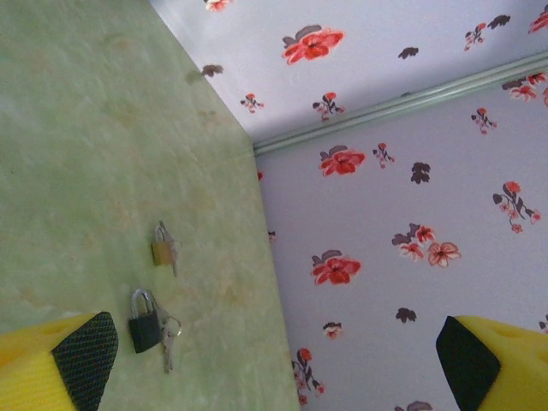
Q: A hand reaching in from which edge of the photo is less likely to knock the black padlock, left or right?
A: right
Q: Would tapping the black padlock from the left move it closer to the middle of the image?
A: yes
